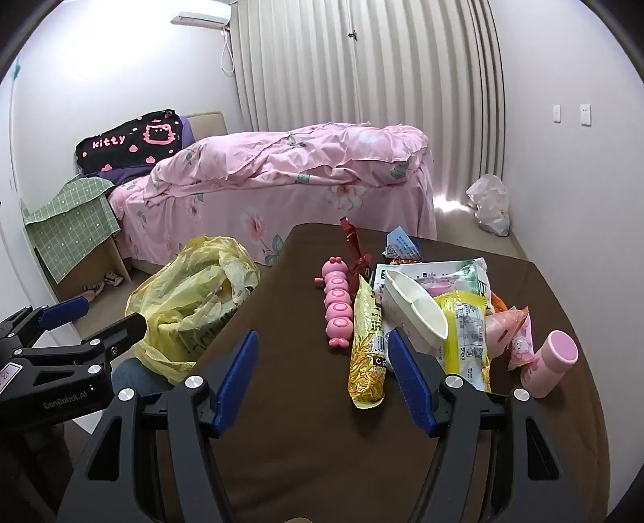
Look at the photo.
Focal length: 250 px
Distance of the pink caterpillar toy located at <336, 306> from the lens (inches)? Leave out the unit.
11.3
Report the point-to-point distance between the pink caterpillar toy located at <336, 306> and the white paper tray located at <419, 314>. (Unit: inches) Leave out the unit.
4.5
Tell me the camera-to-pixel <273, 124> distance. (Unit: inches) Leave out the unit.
91.9
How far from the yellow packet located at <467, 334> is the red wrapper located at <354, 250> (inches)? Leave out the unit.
7.3
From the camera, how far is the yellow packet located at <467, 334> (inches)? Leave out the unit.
7.2
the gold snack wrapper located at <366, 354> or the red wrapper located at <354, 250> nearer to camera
gold snack wrapper
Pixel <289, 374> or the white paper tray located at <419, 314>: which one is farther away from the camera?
pixel <289, 374>
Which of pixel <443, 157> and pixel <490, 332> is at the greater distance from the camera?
pixel <443, 157>
